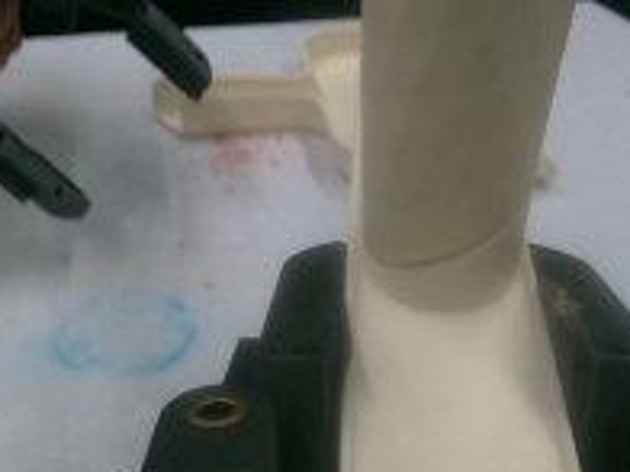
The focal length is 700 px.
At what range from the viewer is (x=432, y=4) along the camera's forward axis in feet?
0.230

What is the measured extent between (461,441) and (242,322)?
18.0 centimetres

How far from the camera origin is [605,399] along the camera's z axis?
2.94 inches

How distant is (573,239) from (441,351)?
22.9 centimetres

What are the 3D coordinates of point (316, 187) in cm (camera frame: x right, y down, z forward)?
(0.2, -2.2, 32.8)

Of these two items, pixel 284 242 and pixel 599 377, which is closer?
pixel 599 377

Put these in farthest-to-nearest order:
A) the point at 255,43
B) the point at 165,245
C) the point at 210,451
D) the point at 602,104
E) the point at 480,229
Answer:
the point at 255,43 → the point at 602,104 → the point at 165,245 → the point at 480,229 → the point at 210,451

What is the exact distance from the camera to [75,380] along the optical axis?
23.0cm

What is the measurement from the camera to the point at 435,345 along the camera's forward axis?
0.288 ft

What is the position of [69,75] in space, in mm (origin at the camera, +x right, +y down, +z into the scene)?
(-142, -93, 430)

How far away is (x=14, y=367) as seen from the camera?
0.772ft

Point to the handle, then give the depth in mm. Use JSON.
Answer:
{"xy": [467, 91], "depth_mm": 76}

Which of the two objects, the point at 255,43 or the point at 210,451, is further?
the point at 255,43

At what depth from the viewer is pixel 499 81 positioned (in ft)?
0.247

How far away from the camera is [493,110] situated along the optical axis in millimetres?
78

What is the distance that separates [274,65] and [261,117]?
89 mm

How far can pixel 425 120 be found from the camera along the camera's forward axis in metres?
0.079

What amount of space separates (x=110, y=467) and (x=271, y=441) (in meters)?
0.152
